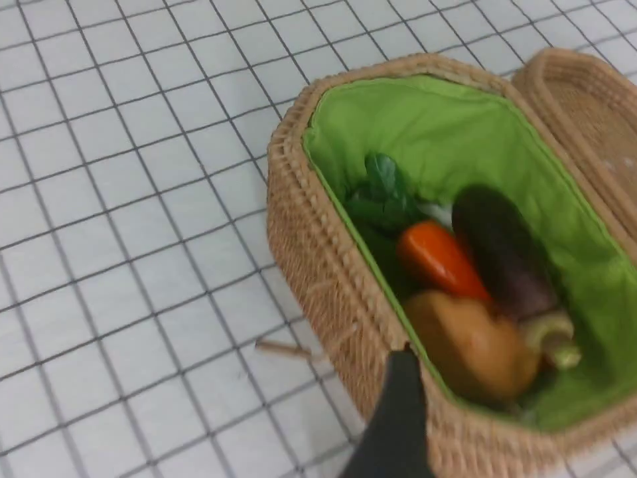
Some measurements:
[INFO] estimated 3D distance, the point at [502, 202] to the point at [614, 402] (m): 0.155
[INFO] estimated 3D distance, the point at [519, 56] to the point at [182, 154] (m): 0.346
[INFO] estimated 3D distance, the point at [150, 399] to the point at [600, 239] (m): 0.305
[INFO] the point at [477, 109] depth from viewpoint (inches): 15.7
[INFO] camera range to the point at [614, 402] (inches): 12.0
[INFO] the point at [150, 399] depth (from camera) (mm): 411
